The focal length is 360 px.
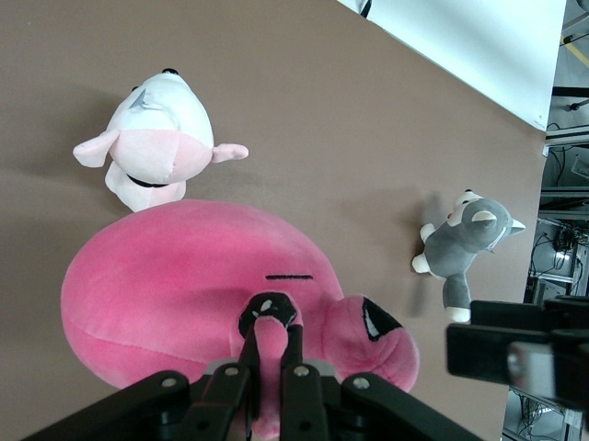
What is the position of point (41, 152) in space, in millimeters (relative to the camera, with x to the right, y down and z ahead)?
(-295, -84, 408)

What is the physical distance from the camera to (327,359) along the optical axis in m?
0.173

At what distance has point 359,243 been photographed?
0.680m

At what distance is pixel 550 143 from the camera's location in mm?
1066

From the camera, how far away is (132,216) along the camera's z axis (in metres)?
0.201

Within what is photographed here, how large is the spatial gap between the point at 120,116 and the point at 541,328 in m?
0.367

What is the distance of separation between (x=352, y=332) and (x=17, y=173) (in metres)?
0.424

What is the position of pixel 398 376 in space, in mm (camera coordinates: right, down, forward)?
(44, 66, 155)

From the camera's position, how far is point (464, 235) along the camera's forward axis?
26.71 inches

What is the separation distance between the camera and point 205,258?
18.1 centimetres

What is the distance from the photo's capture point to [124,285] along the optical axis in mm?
173

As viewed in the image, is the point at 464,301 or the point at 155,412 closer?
the point at 155,412

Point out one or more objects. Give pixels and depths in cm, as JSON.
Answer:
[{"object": "toy", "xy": [185, 285], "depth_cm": 17.5}]

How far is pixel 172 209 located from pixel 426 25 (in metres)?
0.753

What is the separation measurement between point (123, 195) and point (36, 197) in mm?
98

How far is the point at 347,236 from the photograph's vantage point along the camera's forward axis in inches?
26.10
